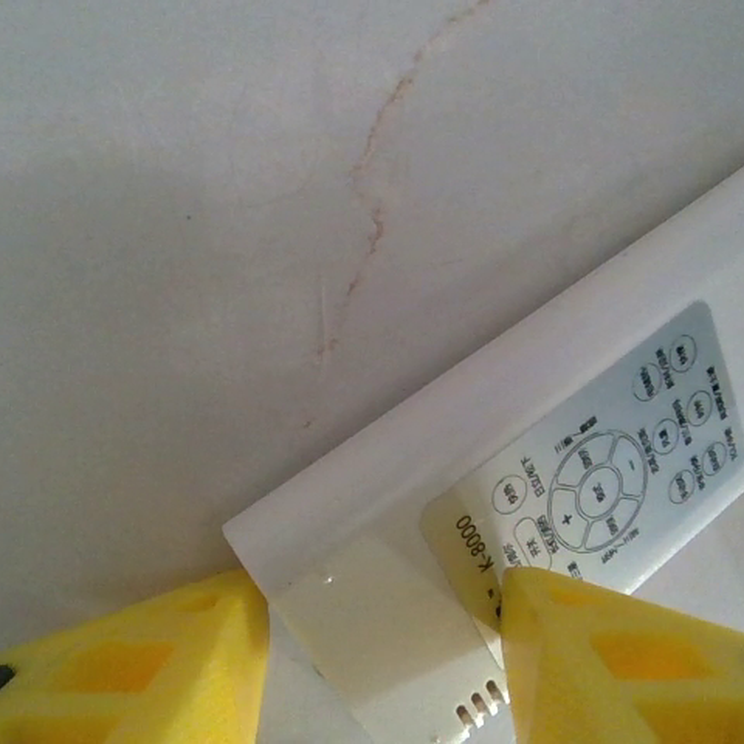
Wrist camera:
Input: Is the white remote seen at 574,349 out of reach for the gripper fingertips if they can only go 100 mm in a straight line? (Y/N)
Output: N
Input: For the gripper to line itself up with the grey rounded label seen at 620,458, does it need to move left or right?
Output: right
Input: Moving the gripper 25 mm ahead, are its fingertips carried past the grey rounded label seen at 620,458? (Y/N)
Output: Y
